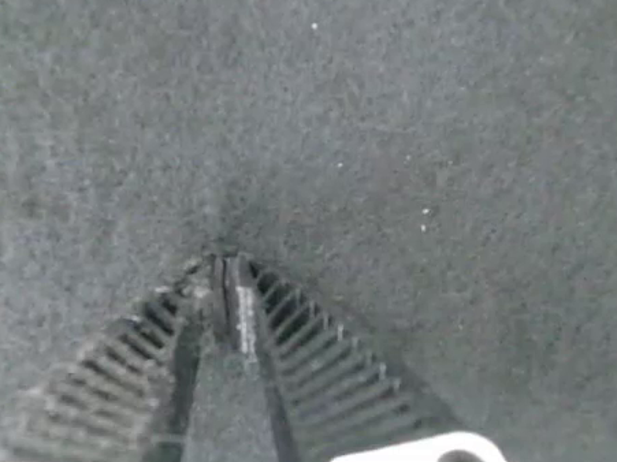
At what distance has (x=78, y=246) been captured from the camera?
115 mm

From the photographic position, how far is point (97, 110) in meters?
0.108

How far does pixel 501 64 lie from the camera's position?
11.5cm

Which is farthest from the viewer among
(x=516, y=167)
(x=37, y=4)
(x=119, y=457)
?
(x=516, y=167)

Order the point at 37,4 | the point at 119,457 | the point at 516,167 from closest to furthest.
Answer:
the point at 119,457 → the point at 37,4 → the point at 516,167

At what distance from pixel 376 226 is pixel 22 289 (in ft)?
0.226

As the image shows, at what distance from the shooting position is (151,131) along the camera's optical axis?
111 mm

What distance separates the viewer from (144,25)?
10.5 centimetres

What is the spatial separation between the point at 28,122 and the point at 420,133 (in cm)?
7.2

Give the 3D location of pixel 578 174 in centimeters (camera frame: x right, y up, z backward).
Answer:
(5.2, 1.1, -12.4)

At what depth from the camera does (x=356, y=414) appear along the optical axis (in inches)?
3.53

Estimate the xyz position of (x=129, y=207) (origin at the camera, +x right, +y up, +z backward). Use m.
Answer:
(-0.033, 0.004, -0.114)

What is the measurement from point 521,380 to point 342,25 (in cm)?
8.3

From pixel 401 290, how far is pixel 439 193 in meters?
0.021

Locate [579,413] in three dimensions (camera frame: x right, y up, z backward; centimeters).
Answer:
(5.8, -3.9, -14.0)

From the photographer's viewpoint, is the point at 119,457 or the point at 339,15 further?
the point at 339,15

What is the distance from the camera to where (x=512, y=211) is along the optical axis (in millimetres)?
125

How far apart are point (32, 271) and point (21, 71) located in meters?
0.037

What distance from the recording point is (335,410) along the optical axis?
90mm

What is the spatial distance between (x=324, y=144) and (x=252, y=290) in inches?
1.19

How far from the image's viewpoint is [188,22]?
10.6 cm

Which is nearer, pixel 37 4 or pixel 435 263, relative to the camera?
pixel 37 4

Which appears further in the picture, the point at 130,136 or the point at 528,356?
the point at 528,356
